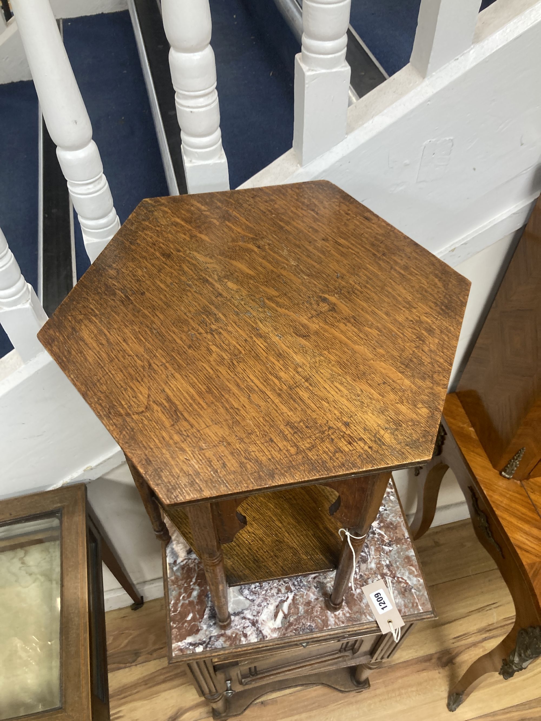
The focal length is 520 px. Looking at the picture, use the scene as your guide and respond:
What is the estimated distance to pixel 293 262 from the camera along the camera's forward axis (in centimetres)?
65

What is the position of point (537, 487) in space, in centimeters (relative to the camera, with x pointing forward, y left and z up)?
(113, -58, -28)

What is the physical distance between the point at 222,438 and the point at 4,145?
117 centimetres

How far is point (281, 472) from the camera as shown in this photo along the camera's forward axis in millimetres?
488

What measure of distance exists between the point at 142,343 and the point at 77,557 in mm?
657

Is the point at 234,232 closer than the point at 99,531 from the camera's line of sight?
Yes

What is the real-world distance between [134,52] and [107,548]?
1285 mm

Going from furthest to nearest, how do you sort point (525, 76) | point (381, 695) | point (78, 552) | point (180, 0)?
point (381, 695) → point (78, 552) → point (525, 76) → point (180, 0)

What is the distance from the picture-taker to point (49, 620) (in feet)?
3.42

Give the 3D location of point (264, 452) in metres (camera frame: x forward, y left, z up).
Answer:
(0.50, 0.01, -0.09)

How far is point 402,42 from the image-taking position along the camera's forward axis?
107 cm

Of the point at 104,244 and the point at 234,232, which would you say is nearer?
the point at 234,232

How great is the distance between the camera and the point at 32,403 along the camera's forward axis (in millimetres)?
896

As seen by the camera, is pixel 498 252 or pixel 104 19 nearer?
pixel 498 252

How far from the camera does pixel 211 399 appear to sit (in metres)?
0.53

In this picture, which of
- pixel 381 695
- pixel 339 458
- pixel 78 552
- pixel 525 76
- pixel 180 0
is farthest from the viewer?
pixel 381 695

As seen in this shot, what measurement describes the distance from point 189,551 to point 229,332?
26.3 inches

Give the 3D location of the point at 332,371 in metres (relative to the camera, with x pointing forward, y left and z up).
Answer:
(0.55, -0.07, -0.01)

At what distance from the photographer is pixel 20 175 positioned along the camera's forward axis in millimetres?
1240

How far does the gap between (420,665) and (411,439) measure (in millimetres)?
1308

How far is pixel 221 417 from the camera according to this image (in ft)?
1.71

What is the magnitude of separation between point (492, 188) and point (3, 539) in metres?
1.15

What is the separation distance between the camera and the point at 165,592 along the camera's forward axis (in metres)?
1.05
